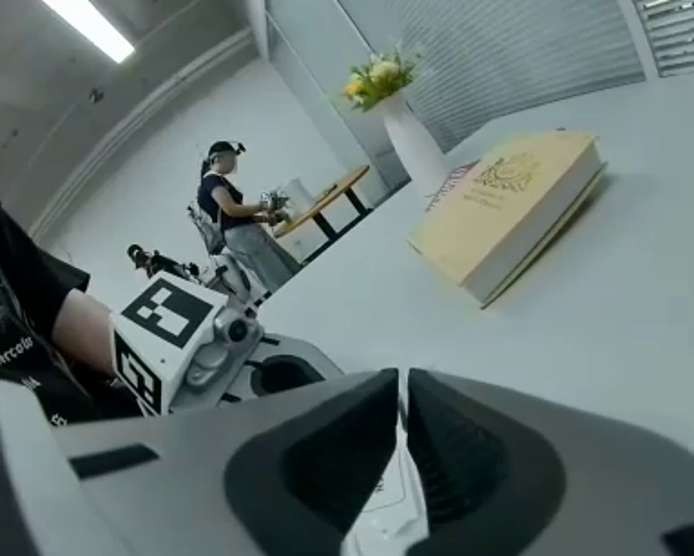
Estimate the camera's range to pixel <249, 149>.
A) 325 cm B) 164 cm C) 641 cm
A)

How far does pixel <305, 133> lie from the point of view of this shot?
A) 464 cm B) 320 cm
B)

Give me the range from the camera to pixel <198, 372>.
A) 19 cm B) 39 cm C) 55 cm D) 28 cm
A)

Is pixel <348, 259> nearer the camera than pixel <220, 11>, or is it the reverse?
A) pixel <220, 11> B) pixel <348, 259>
B)

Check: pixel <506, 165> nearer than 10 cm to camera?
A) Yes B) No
B)

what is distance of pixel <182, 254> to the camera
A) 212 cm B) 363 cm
B)

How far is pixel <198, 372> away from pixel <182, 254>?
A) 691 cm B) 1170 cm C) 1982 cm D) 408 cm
D)

